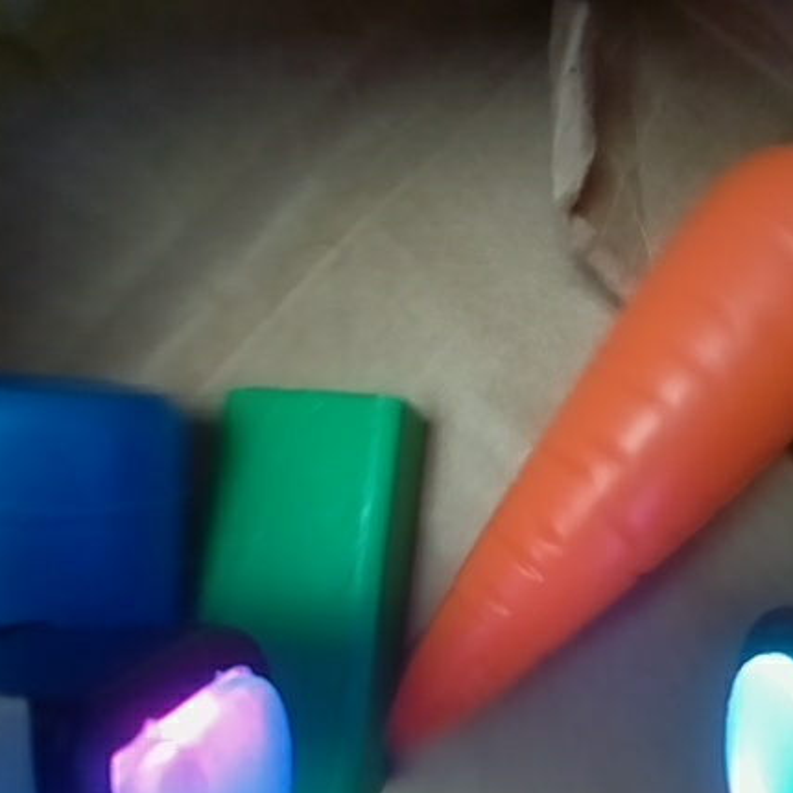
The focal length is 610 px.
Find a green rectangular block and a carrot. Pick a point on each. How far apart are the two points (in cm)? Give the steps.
Green rectangular block: at (318, 574), depth: about 9.0 cm
Carrot: at (675, 445), depth: about 7.8 cm
Offset in the image plane: about 5.3 cm
Depth offset = 9.0 - 7.8 = 1.2 cm
Total distance = sqrt(offset in the image plane^2 + depth offset^2) = sqrt(5.3^2 + 1.2^2) = 5.4 cm
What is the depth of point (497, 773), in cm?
9.7
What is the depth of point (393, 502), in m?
0.09
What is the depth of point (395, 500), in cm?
9.4
